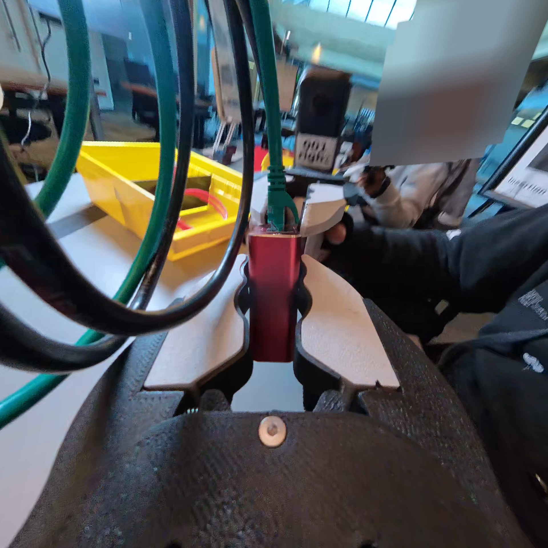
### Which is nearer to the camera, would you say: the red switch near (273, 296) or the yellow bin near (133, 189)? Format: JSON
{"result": "red switch"}

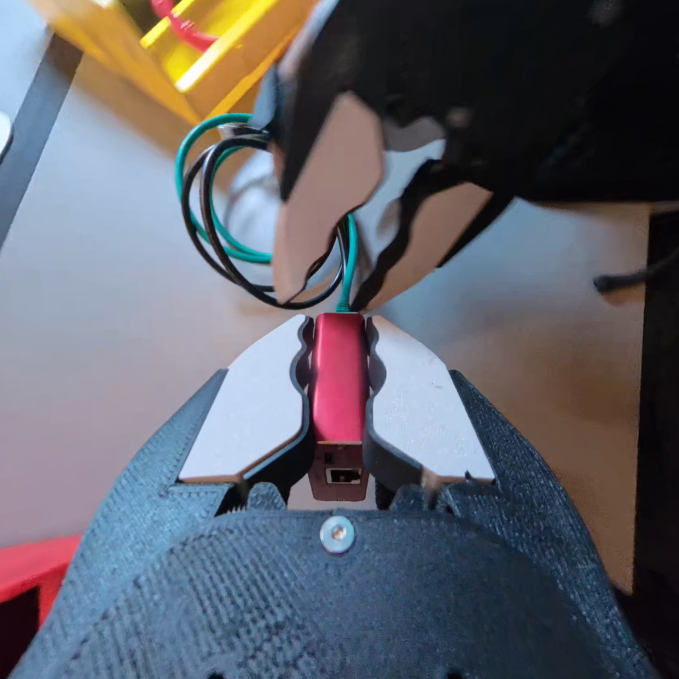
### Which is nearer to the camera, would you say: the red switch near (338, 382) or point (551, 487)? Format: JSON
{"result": "point (551, 487)"}

